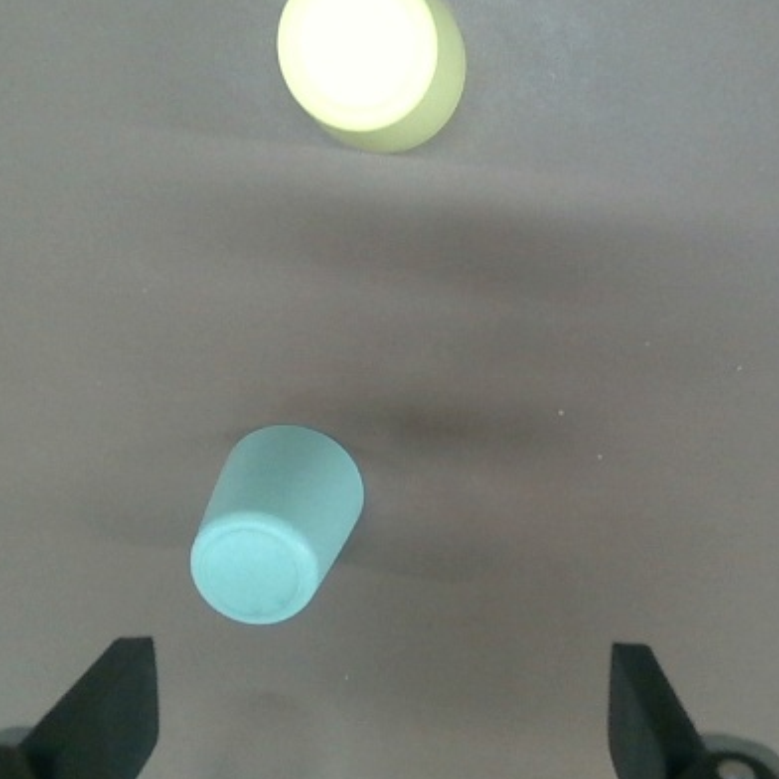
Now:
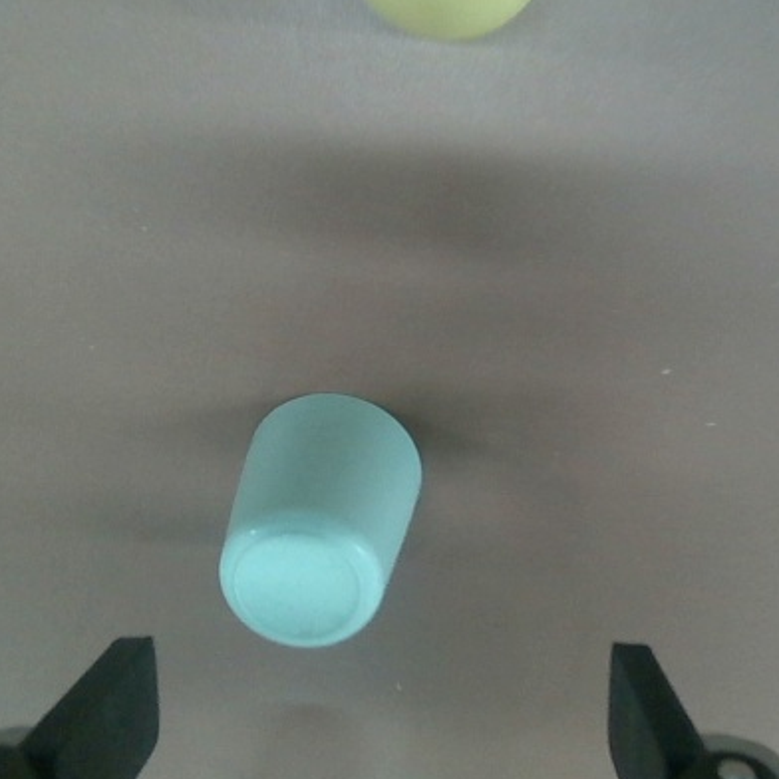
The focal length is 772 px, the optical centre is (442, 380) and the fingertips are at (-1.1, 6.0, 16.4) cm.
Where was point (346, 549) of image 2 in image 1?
[291, 546]
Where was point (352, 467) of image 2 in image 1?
[301, 483]
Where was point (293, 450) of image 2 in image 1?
[255, 467]
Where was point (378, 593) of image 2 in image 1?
[314, 584]
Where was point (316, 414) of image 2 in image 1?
[278, 440]
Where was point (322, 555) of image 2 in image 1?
[271, 550]
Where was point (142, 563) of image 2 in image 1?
[128, 560]
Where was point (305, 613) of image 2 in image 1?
[255, 596]
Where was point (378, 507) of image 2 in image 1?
[320, 515]
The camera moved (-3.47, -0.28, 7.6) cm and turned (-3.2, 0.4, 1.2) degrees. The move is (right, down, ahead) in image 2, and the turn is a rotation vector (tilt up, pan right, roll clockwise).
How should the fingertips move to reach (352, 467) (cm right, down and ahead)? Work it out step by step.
Match in image 1: (301, 483)
Lens distortion: small
Without the rotation = (301, 483) rotated by (3.2, -0.4, -1.2) degrees = (298, 442)
Parallax in x = 298 - 352 = -54 px
Pixels from centre = 298 - 442 = -144 px
Depth = (focal length × move right - pixels from centre × move ahead) / parallax = (772 × (-3.47) - (-144) × 7.6) / (-54) = (-2678.84 - (-1094.4)) / (-54) = -1584.44 / (-54) = 29.3 cm
Right of the camera = (x - centre x) × depth / focal length = (352 - 442) × 29.3 / 772 = -3.4 cm
Down from the camera = (y - centre y) × depth / focal length = (467 - 380) × 29.3 / 772 = 3.3 cm
Offset = (right, down, depth) - fingertips = (-3.4, 3.3, 29.3) - (-1.1, 6.0, 16.4) = (-2.3, -2.7, 12.9) cm
Would the fingertips close on that exact spot? no
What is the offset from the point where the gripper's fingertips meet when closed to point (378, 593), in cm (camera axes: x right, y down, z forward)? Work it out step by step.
Match in image 1: (314, 584)
Lens distortion: small
Without the rotation = (314, 584) rotated by (3.2, -0.4, -1.2) degrees = (314, 541)
Parallax in x = 314 - 378 = -64 px
Pixels from centre = 314 - 442 = -128 px
Depth = (focal length × move right - pixels from centre × move ahead) / parallax = (772 × (-3.47) - (-128) × 7.6) / (-64) = (-2678.84 - (-972.8)) / (-64) = -1706.04 / (-64) = 26.7 cm
Right of the camera = (x - centre x) × depth / focal length = (378 - 442) × 26.7 / 772 = -2.2 cm
Down from the camera = (y - centre y) × depth / focal length = (593 - 380) × 26.7 / 772 = 7.4 cm
Offset = (right, down, depth) - fingertips = (-2.2, 7.4, 26.7) - (-1.1, 6.0, 16.4) = (-1.1, 1.4, 10.3) cm
Would the fingertips close on that exact spot? no
